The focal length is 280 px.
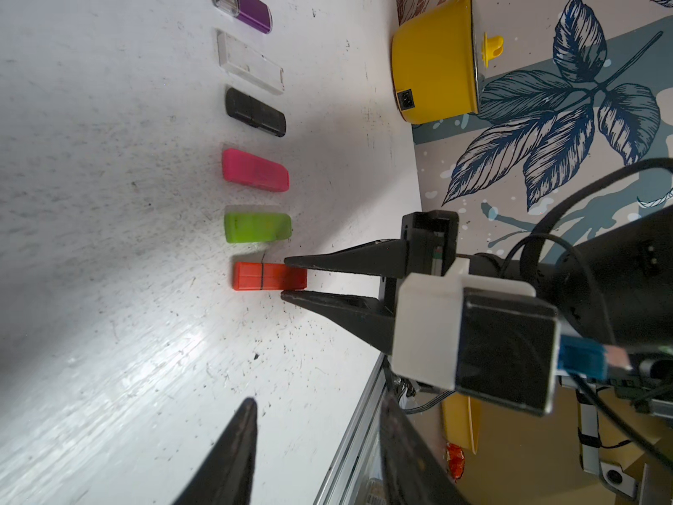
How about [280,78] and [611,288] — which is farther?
[280,78]

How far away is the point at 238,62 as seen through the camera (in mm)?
175

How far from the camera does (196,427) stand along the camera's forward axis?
0.152m

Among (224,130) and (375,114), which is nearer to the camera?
(224,130)

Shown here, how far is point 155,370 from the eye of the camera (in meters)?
0.133

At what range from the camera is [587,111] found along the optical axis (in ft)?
1.666

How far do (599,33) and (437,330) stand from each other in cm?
63.2

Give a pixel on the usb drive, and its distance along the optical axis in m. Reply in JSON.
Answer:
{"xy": [258, 276], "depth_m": 0.180}

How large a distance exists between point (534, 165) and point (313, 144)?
1.677 feet

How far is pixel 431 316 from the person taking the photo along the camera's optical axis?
9.6 cm

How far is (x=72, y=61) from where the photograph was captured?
10.6 cm

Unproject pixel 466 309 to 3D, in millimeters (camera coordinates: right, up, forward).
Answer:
(40, -16, 91)

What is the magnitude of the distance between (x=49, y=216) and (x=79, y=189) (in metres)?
0.015

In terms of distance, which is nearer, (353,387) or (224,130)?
(224,130)

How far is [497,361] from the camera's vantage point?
9.0 centimetres

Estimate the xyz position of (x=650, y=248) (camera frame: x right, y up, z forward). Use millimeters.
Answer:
(129, 2, 126)

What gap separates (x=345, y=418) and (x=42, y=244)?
28.9 cm

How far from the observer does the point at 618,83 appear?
478 mm
